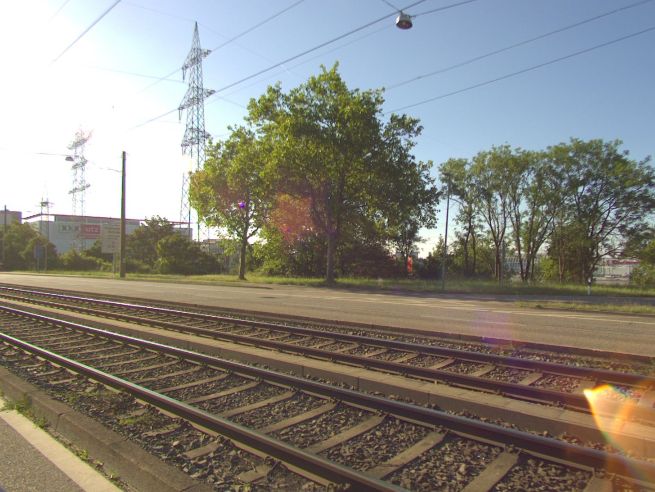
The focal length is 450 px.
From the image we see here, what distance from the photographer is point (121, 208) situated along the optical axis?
142ft

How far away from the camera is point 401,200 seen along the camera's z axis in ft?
89.6

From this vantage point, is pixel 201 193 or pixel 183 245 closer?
pixel 201 193

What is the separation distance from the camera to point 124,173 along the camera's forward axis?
43.6 metres

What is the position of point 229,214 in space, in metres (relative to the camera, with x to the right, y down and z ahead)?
(-8.44, -2.66, 38.88)

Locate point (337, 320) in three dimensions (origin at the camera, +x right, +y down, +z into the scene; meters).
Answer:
(0.26, 1.86, 11.52)

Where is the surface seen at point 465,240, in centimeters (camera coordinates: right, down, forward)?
(1500, -59, 4843)

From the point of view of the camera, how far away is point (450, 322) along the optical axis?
37.5 feet

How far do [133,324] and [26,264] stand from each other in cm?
7836

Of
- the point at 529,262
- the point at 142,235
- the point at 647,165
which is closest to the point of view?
the point at 647,165

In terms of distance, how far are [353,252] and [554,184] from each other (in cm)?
2209

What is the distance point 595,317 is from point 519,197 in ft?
132

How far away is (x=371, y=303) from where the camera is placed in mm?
17591

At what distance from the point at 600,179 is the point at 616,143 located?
515 centimetres

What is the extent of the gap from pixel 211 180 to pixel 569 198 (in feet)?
142

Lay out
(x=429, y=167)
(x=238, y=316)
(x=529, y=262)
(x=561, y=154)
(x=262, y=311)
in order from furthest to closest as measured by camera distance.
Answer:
(x=529, y=262)
(x=561, y=154)
(x=429, y=167)
(x=262, y=311)
(x=238, y=316)

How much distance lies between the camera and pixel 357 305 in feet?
54.8

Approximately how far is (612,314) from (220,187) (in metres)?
24.9

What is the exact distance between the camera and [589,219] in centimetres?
4307

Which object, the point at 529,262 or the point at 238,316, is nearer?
the point at 238,316

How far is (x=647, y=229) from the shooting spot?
40054 millimetres

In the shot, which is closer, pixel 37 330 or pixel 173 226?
pixel 37 330

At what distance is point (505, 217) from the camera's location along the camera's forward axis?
48136 mm
